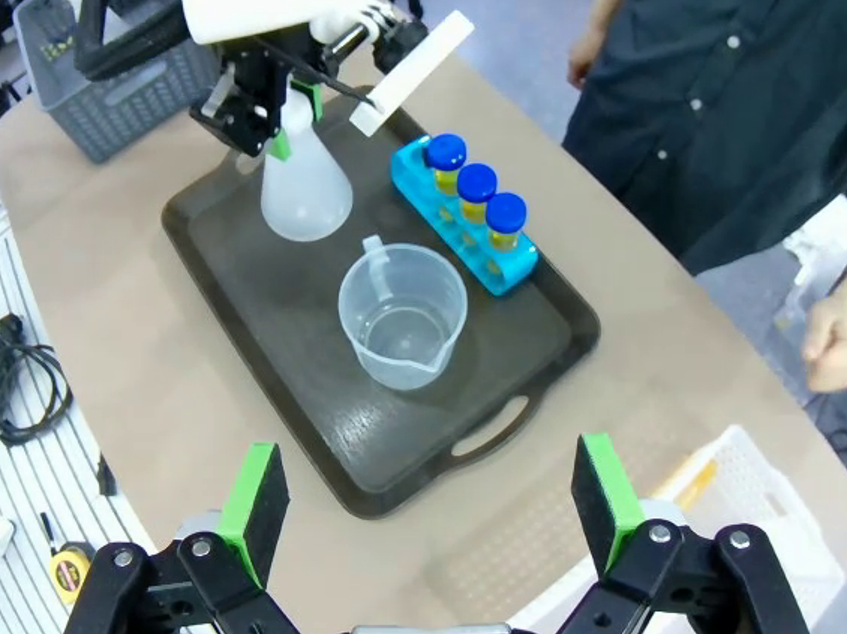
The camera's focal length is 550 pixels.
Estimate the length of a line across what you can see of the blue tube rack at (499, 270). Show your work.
Actual size ≈ 17.5 cm
Edge pixels: (402, 148), (523, 280)
Size in the image = √((523 − 402)² + (280 − 148)²) = 179 px
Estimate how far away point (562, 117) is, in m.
1.771
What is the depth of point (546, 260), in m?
0.505
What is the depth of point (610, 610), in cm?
8.1
